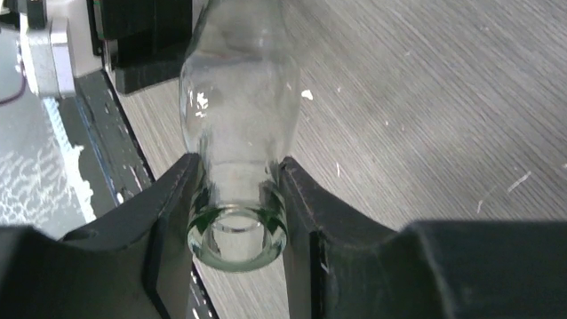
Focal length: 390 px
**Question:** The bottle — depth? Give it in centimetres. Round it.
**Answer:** ~17 cm.

